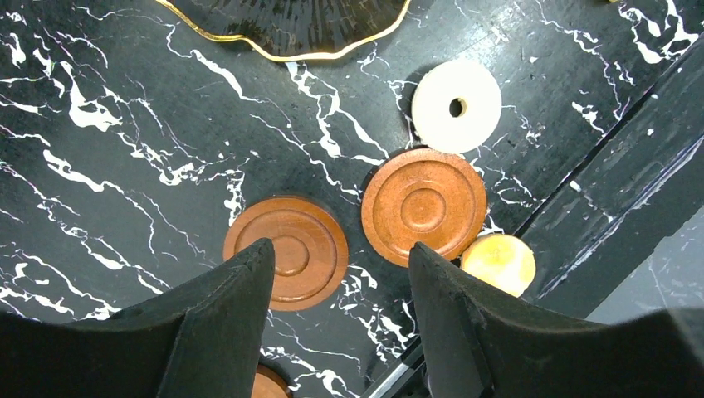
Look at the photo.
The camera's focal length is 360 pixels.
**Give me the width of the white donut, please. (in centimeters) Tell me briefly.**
Maybe 6.9 centimeters.

